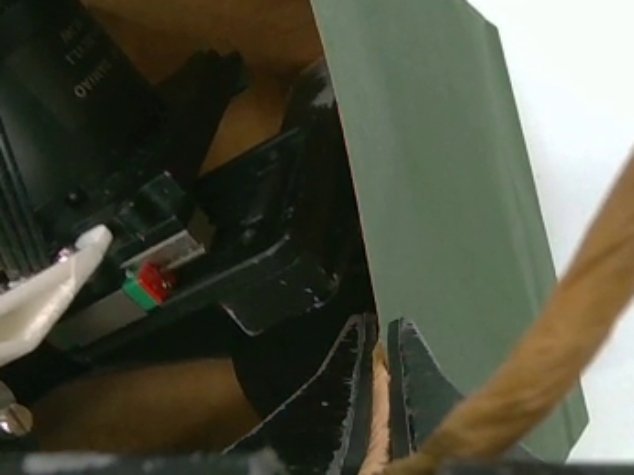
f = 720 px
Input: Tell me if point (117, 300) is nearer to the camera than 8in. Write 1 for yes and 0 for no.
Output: 1
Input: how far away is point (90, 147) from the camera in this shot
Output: 6.4in
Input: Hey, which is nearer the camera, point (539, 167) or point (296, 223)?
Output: Point (296, 223)
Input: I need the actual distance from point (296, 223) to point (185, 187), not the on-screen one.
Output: 1.1in
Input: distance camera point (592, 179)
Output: 17.5in
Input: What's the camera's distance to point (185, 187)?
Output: 6.4in
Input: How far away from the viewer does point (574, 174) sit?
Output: 17.5in
